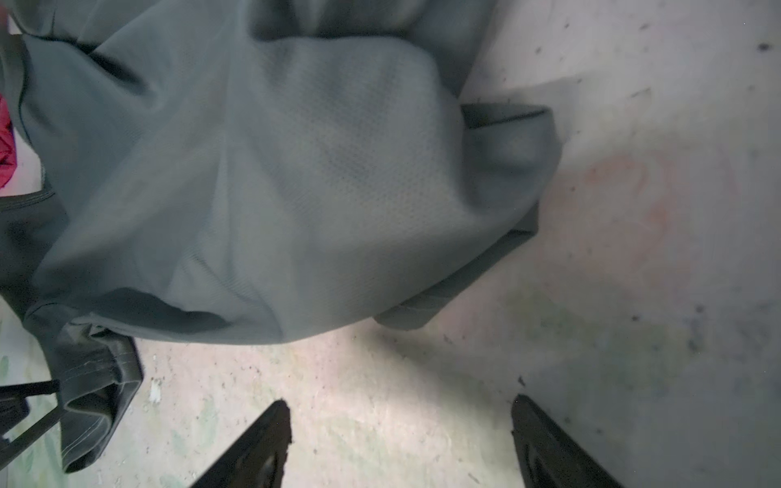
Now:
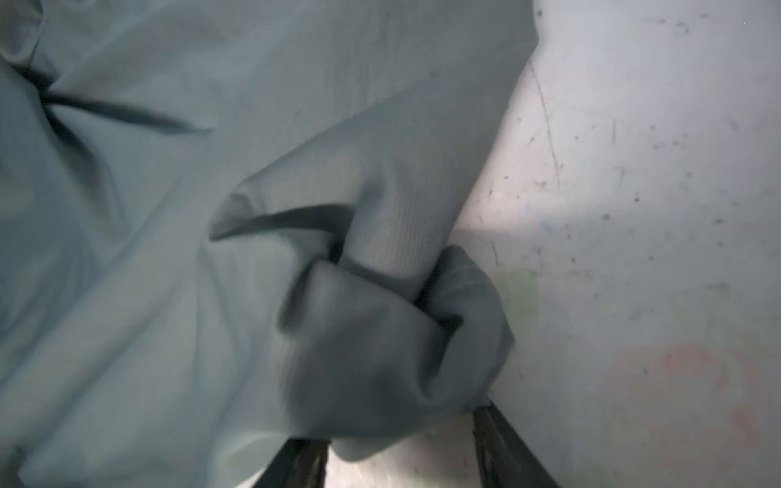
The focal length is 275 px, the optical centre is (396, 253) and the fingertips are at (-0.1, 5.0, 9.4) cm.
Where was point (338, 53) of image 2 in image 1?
out of view
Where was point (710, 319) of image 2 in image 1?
[633, 125]
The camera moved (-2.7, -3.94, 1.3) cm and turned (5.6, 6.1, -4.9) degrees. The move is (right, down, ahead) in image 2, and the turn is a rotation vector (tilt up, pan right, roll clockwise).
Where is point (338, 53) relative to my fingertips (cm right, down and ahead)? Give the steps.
In image 1: out of view, so can't triangulate
Depth by eye ~ 11.7 cm
Right of the camera ~ -2.5 cm
Down from the camera ~ -8.0 cm
Offset = (right, down, depth) - fingertips = (-2.5, -8.0, 11.7) - (-0.1, 5.0, 9.4) = (-2.4, -13.0, 2.3) cm
Between the fingers? no
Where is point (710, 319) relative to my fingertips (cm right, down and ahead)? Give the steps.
In image 1: (633, 125)
Lens distortion: small, but non-square pixels can throw off triangulation
Depth by eye ~ 8.0 cm
Right of the camera = (x - centre x) * depth / focal length = (710 - 396) * 8.0 / 275 = 9.1 cm
Down from the camera = (y - centre y) * depth / focal length = (319 - 253) * 8.0 / 275 = 1.9 cm
Offset = (right, down, depth) - fingertips = (9.1, 1.9, 8.0) - (-0.1, 5.0, 9.4) = (9.2, -3.1, -1.4) cm
Between the fingers? no
